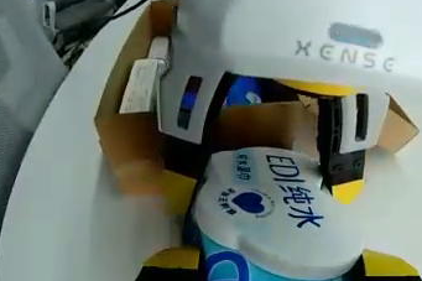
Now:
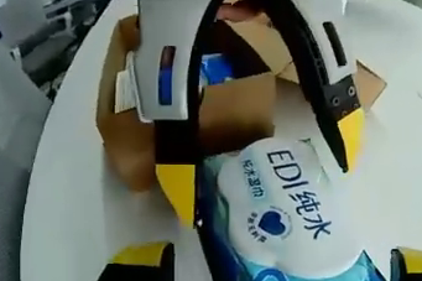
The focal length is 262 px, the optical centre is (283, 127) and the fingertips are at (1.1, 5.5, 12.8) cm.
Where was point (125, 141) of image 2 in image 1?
[125, 146]
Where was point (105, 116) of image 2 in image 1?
[106, 117]
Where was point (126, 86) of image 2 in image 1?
[144, 77]
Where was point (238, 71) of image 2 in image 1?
[265, 92]
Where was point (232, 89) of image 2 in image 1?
[252, 112]
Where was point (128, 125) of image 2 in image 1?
[132, 129]
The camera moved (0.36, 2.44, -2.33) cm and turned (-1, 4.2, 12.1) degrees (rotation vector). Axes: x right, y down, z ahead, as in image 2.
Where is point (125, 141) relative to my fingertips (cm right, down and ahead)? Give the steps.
In image 1: (125, 146)
Lens distortion: too large to triangulate
Depth ≈ 17.9 cm
Right of the camera ≈ -12.4 cm
Down from the camera ≈ 1.1 cm
From the fingertips = (right, down, depth) − fingertips = (-12.4, 1.1, 17.9) − (1.1, 5.5, 12.8) = (-13.5, -4.4, 5.1) cm
Between the fingers? no
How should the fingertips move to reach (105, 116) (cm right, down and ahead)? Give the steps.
In image 1: (106, 117)
Lens distortion: too large to triangulate
Depth ≈ 16.2 cm
Right of the camera ≈ -13.2 cm
Down from the camera ≈ -0.8 cm
From the fingertips = (right, down, depth) − fingertips = (-13.2, -0.8, 16.2) − (1.1, 5.5, 12.8) = (-14.3, -6.3, 3.4) cm
Between the fingers? no
